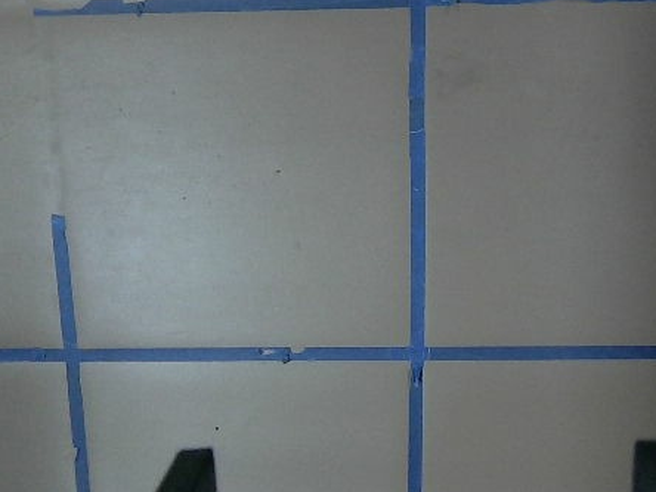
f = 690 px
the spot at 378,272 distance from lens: 18.6 inches.
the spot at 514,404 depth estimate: 19.1 inches.
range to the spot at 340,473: 20.0 inches.
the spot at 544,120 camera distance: 17.3 inches.
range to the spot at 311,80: 17.5 inches.
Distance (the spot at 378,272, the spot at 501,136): 4.8 inches.
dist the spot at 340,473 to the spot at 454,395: 4.0 inches.
